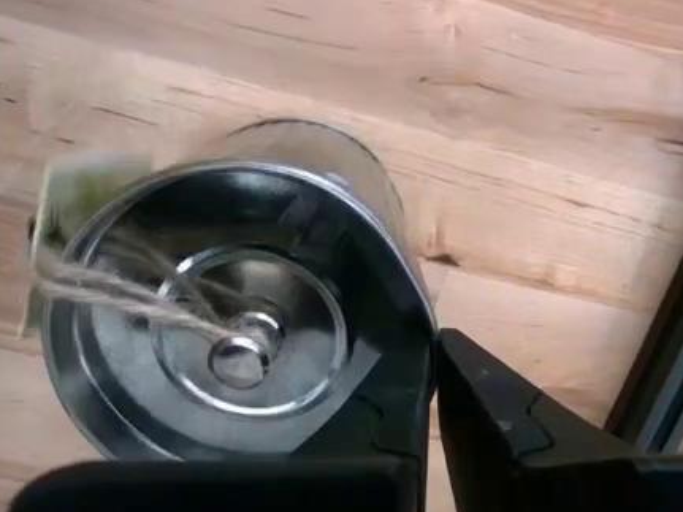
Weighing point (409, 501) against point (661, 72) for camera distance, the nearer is point (409, 501).
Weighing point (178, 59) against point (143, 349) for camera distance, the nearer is point (143, 349).
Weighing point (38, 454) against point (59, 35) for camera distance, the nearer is point (59, 35).
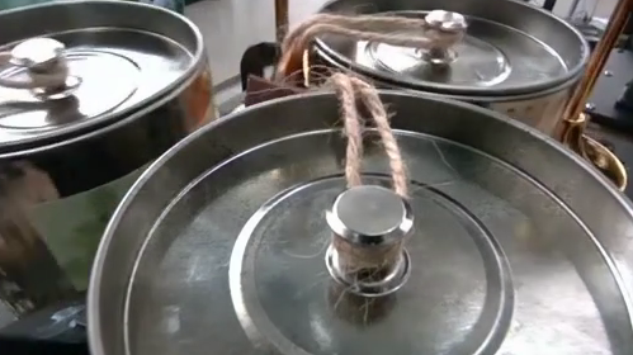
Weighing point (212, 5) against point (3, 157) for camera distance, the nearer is point (3, 157).
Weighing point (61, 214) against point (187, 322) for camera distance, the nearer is point (187, 322).
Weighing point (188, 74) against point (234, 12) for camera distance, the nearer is point (188, 74).
